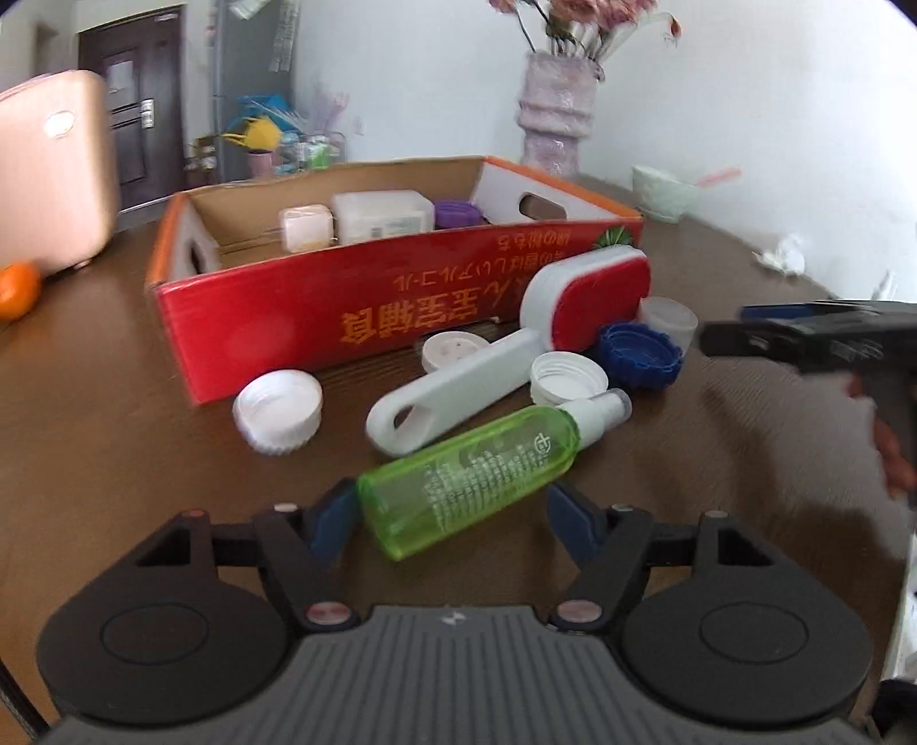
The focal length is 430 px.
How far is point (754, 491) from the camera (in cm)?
17.6
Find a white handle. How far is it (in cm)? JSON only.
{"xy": [441, 399], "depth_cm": 18.7}
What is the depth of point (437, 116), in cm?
121.6
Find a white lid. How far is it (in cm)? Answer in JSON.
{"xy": [278, 410], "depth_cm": 17.8}
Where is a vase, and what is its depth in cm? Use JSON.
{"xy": [559, 91], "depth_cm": 55.9}
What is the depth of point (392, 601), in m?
0.13
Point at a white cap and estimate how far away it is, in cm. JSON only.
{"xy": [447, 348], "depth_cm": 23.4}
